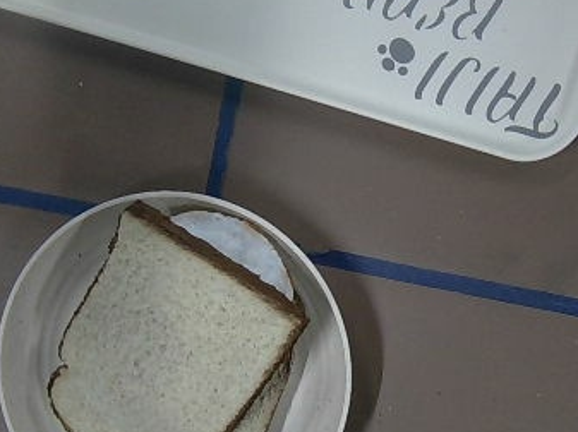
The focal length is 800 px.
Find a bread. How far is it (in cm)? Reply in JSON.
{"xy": [177, 338], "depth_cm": 41.8}
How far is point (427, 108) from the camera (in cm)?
44.1
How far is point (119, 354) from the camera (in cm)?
42.6
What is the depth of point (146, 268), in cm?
41.1
